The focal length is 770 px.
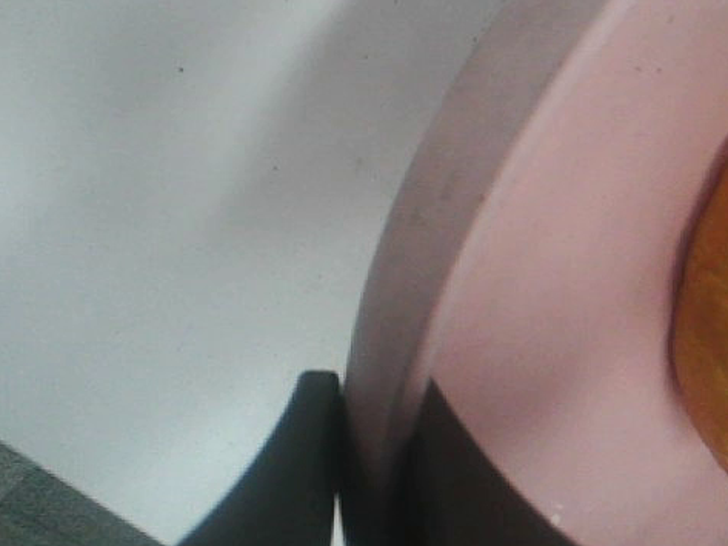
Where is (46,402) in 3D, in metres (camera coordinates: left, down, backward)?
(0.079, 0.032, -0.194)

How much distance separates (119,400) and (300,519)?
0.460 feet

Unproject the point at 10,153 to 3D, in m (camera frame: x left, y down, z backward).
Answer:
(0.077, -0.026, -0.166)

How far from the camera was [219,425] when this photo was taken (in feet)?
0.742

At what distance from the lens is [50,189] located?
0.173 m

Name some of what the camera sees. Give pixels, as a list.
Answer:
- plate (571, 273)

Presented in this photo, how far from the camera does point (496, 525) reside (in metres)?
0.078

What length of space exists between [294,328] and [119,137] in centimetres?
7.8

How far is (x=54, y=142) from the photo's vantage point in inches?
6.67

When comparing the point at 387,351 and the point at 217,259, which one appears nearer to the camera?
the point at 387,351

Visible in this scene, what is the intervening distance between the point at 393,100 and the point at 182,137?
61 millimetres

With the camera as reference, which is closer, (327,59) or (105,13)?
(105,13)

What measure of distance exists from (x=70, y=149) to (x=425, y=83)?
0.323 feet

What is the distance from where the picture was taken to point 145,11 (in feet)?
0.552

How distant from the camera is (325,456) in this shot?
3.65 inches

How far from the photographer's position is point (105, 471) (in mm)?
212

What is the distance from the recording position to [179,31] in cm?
17.4

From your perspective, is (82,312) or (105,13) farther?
(82,312)
